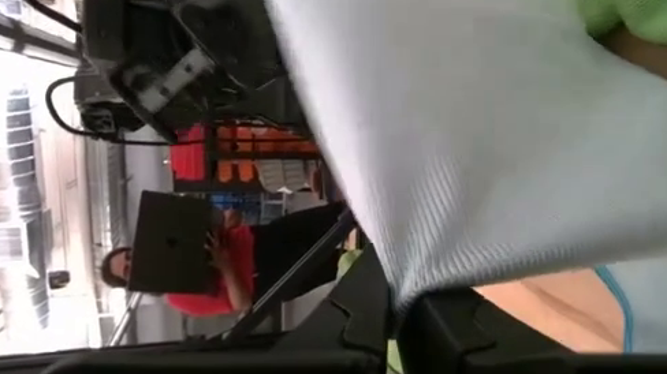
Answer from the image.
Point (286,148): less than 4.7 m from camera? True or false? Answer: true
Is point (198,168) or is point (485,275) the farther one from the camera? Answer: For point (198,168) versus point (485,275), the deeper object is point (198,168).
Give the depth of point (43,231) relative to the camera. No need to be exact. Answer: In this image, the depth of point (43,231) is roughly 3.9 m.
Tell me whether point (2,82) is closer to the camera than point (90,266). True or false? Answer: true
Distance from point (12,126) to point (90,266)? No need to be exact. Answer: The Euclidean distance from point (90,266) to point (12,126) measures 1.6 m.
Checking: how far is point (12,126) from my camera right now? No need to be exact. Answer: From the viewpoint of this photo, point (12,126) is 3.6 m away.
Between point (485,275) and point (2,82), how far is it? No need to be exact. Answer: From point (2,82) to point (485,275) it is 4.4 m.
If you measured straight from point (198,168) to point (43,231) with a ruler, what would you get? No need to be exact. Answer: The vector from point (198,168) to point (43,231) has a length of 2.1 m.
